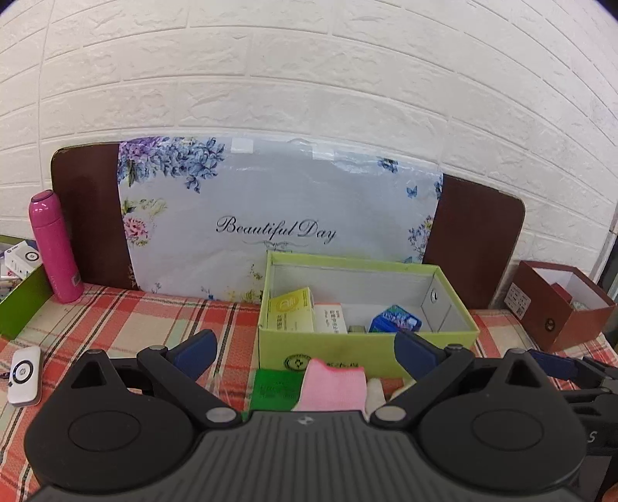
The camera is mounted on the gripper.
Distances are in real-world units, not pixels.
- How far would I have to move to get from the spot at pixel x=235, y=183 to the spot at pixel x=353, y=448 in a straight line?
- About 14.4 inches apart.
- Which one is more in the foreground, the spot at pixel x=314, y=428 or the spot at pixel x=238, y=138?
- The spot at pixel x=314, y=428 is the nearer one.
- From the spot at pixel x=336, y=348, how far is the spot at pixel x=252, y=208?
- Approximately 8.5 inches.
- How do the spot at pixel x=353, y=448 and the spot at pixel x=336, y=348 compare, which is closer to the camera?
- The spot at pixel x=353, y=448 is nearer the lens.
